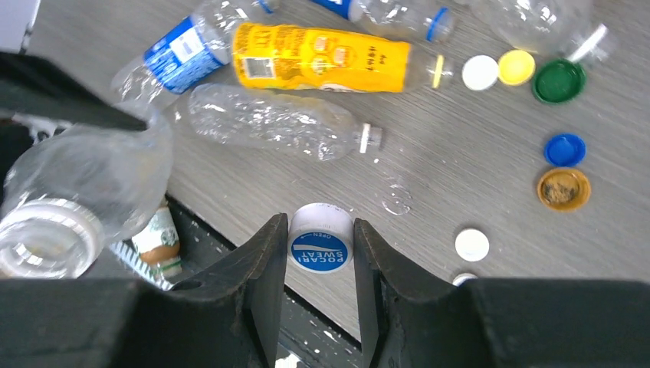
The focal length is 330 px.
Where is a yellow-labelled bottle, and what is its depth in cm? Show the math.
Location: (290, 57)
Opposite edges: (232, 54), (452, 63)
Size in pixels = √((452 - 232)² + (63 - 54)²) = 220 px
Actual size ≈ 21.1 cm
Distance = focal length × actual size / size in pixels = 330 × 21.1 / 220 = 31.7 cm
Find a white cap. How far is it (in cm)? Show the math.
Location: (481, 65)
Opposite edges: (462, 73), (498, 73)
Size in pixels = 498 - 462 = 36 px
Actual size ≈ 3.2 cm
Distance = focal length × actual size / size in pixels = 330 × 3.2 / 36 = 29.3 cm
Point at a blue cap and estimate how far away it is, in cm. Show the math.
Location: (565, 149)
Opposite edges: (565, 133), (565, 166)
Size in pixels = 166 - 133 = 33 px
Actual size ≈ 3.0 cm
Distance = focal length × actual size / size in pixels = 330 × 3.0 / 33 = 30.0 cm
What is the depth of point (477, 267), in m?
0.340
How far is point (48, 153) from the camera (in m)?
0.142
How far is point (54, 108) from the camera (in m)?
0.172
